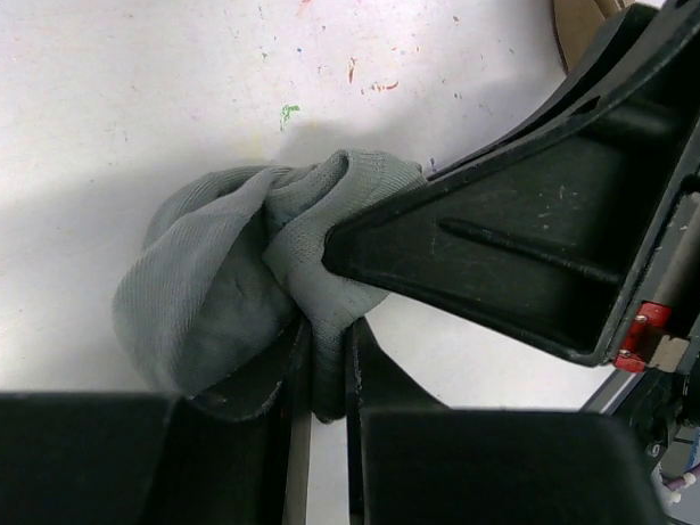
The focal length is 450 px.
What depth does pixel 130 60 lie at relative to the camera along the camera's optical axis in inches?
4.65

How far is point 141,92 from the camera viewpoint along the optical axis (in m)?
0.120

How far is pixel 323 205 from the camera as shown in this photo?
12.1 cm

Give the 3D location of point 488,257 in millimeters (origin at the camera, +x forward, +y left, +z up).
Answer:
(122, -38, 1)

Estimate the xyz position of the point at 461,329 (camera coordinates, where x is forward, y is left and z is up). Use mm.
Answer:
(207, -52, -31)

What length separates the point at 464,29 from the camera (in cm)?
19.2

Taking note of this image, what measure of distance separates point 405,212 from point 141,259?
68 millimetres

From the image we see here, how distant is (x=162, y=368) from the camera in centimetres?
11.0

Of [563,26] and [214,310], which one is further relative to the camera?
[563,26]

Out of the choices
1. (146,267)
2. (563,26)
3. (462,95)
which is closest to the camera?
(146,267)

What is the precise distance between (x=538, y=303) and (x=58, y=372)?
5.10 inches

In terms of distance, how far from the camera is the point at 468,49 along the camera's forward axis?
0.636ft

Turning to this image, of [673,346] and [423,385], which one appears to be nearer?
[673,346]

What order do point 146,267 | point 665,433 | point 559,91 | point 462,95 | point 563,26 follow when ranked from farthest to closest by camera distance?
1. point 665,433
2. point 563,26
3. point 462,95
4. point 559,91
5. point 146,267

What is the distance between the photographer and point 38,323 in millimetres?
111

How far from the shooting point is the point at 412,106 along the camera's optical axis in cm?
17.8

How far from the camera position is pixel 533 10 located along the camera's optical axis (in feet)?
0.718

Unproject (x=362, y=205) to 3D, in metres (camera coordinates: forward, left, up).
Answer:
(0.124, -0.003, 0.016)

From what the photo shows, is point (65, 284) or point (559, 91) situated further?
point (559, 91)

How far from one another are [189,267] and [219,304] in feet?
0.069

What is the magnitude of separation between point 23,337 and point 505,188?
0.422 ft

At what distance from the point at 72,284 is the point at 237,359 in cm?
4.7
